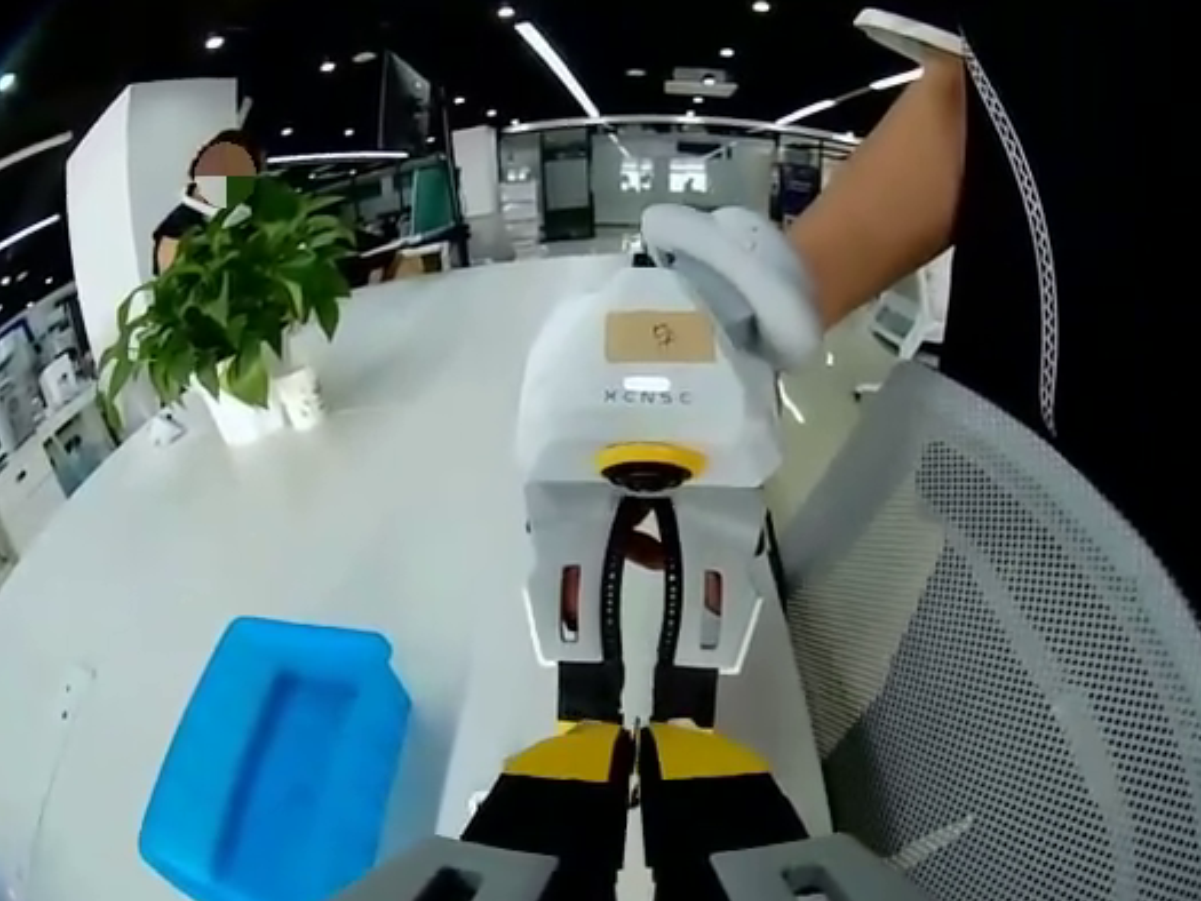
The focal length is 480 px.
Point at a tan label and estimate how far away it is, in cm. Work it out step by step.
Pixel: (639, 335)
Edges: (607, 337), (712, 337)
Span in pixels = 712 - 607 = 105 px
Actual span ≈ 2.4 cm
Depth = focal length * actual span / span in pixels = 480 * 2.4 / 105 = 11.0 cm
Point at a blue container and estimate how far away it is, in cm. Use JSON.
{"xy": [289, 847], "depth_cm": 15.2}
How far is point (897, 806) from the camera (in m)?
0.183
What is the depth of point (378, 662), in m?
0.201
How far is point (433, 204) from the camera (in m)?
1.315
